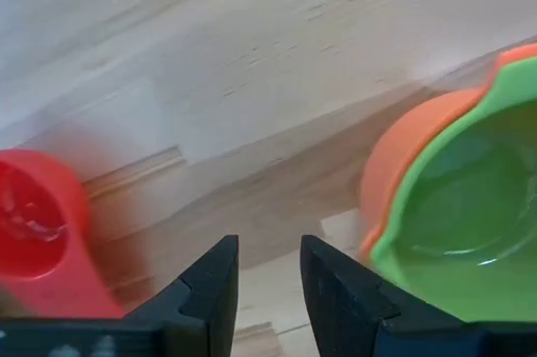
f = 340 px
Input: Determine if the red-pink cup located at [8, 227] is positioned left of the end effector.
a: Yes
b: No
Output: a: Yes
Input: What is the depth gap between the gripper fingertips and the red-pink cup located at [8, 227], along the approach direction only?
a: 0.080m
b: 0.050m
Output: b: 0.050m
